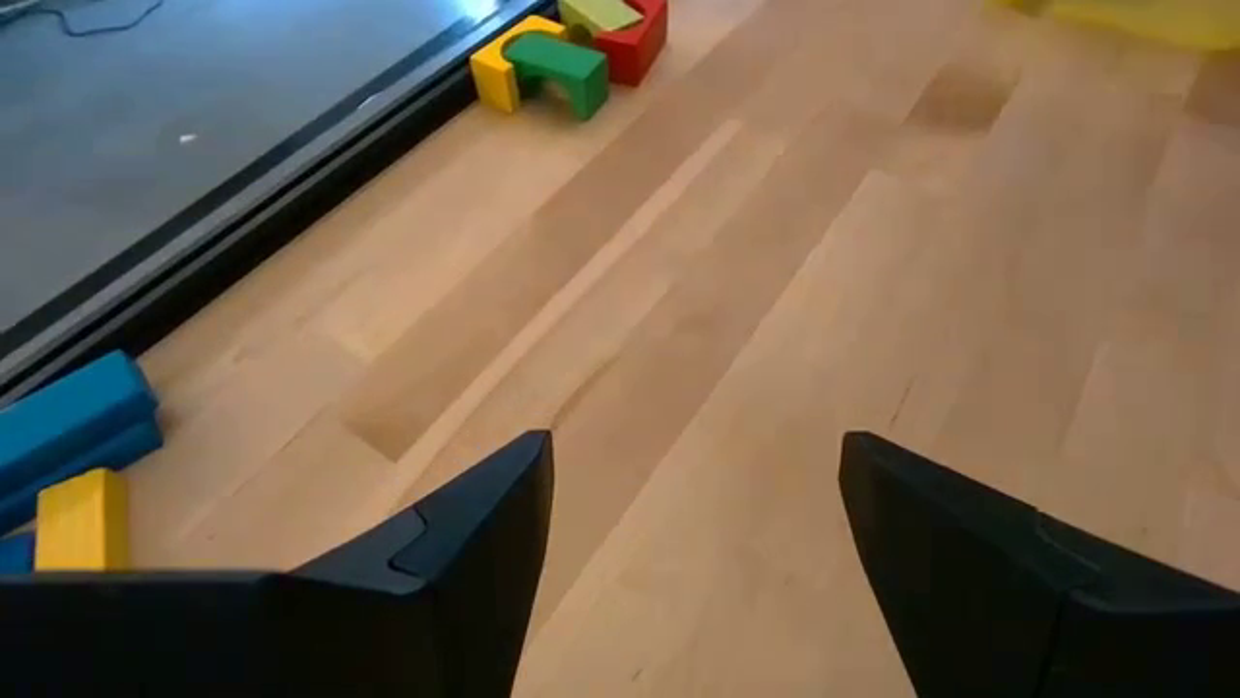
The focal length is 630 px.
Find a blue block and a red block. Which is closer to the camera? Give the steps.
Blue block: at (59, 423), depth ~ 25.2 cm
Red block: at (630, 45), depth ~ 39.5 cm
Compare the depths: 25.2 < 39.5
Closer to the camera: blue block
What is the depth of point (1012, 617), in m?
0.064
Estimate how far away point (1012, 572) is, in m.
0.064
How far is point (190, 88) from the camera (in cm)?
190.8
